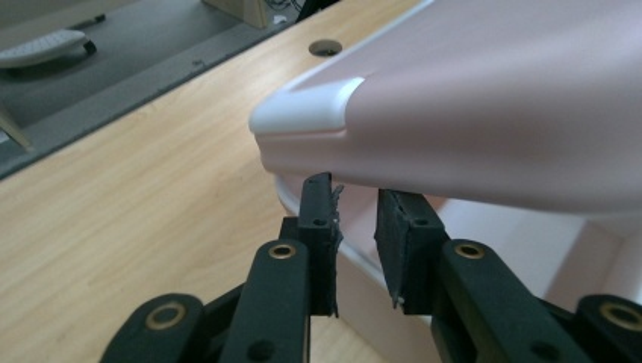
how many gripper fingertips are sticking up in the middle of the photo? two
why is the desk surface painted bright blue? it isn't blue, the desk has a light wood-look surface.
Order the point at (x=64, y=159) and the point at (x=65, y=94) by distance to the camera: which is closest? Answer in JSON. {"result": "point at (x=64, y=159)"}
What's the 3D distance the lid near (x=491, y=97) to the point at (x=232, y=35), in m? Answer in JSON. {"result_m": 1.865}
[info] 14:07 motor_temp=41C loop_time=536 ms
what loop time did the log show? 536 ms
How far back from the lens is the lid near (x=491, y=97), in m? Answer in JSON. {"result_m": 0.065}
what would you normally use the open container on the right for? it's normally used for storing or holding things.
